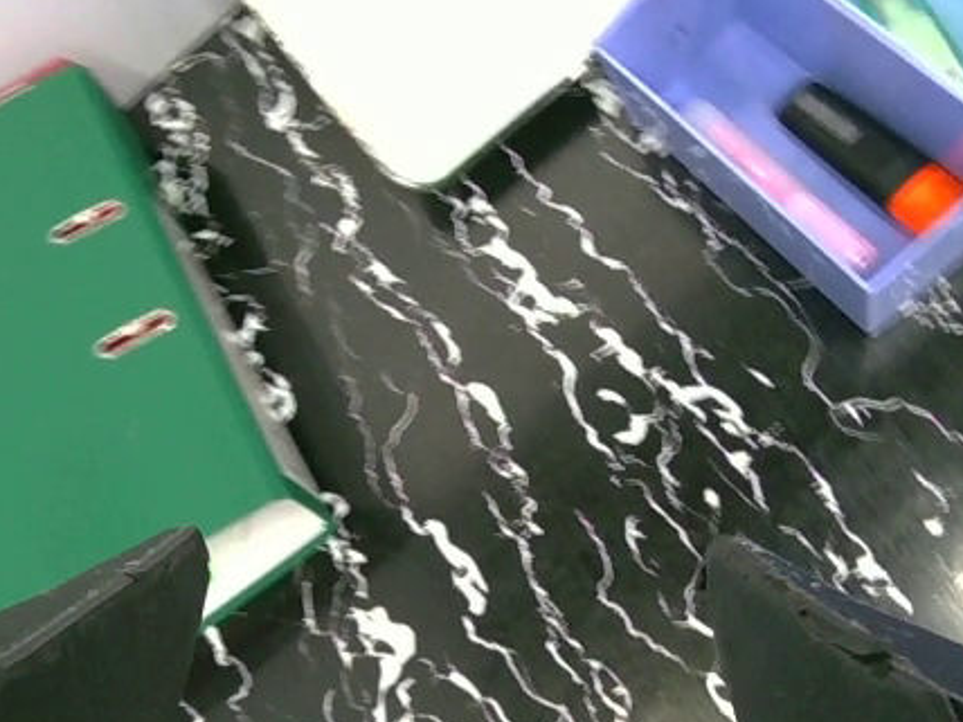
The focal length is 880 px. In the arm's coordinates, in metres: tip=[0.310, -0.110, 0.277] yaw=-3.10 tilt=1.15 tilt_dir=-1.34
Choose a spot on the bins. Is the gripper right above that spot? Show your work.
Bins: at (824, 248)
Going straight down, the gripper lands at: (687, 620)
Gap right in the image ≈ 0.069 m
Gap up in the image ≈ 0.135 m
Image right, in the arm's axes = (cos(yaw), sin(yaw)) = (cos(-3.10), sin(-3.10)) = (-0.999, -0.042)
Image up, in the arm's axes = (-sin(yaw), cos(yaw)) = (0.042, -0.999)
Move = gap right · image right + gap up · image up = 0.069 · (-0.999, -0.042) + 0.135 · (0.042, -0.999) = (-0.063, -0.138) m
New position = tip + move = (0.310, -0.110) + (-0.063, -0.138) = (0.247, -0.248) m
Length of the move = √((-0.063)² + (-0.138)²) = 0.152 m
Lined up (within 0.02 m)? 0.152 ≥ 0.02, so no
